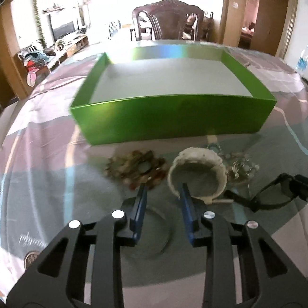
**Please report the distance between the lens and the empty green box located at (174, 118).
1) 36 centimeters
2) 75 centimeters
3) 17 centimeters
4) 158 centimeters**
3

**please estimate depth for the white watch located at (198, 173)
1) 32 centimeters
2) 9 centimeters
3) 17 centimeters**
3

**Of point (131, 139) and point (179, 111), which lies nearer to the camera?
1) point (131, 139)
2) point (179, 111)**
2

